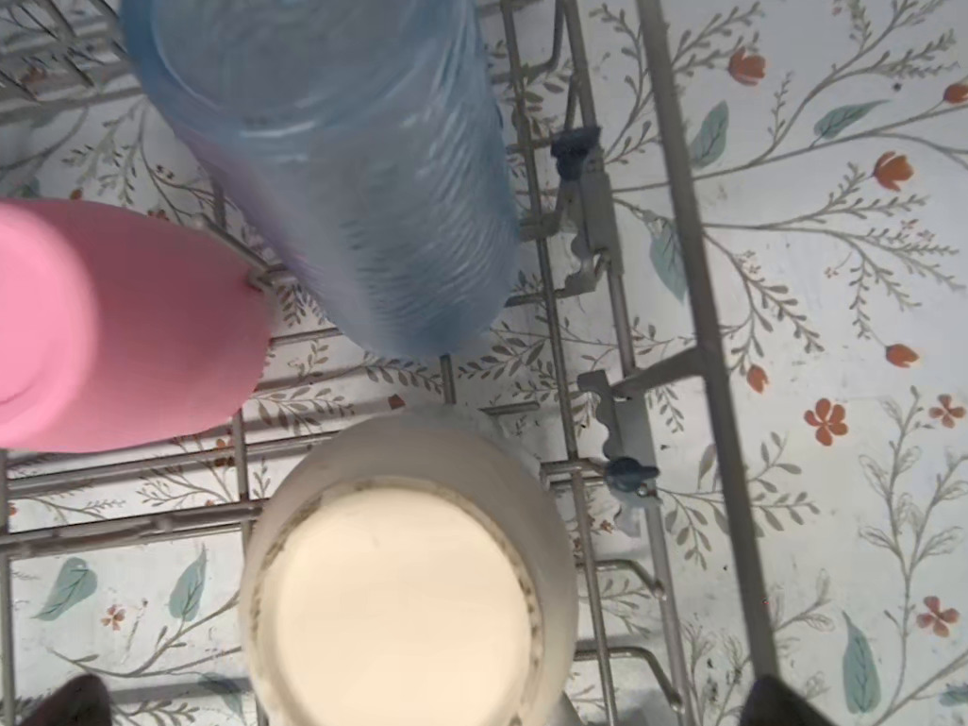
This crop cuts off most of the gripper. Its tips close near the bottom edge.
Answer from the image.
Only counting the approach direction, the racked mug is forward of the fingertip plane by 1.6 inches.
